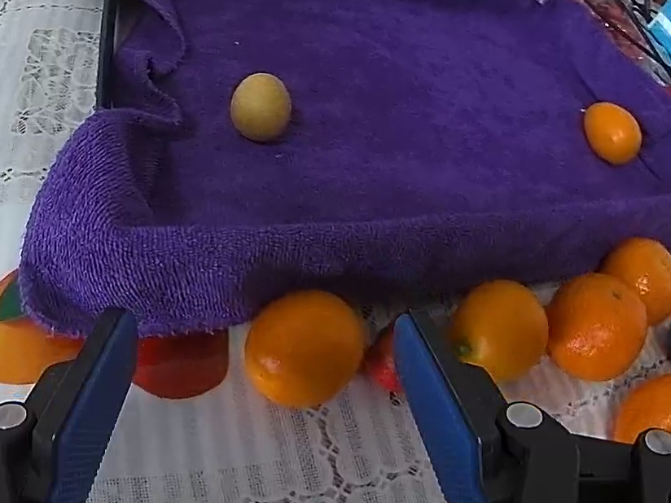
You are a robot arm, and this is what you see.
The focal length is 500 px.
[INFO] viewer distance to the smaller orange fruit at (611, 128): 9.1 inches.
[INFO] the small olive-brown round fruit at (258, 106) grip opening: 0.9 inches.
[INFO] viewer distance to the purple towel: 8.3 inches.
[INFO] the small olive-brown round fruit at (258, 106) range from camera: 7.2 inches.
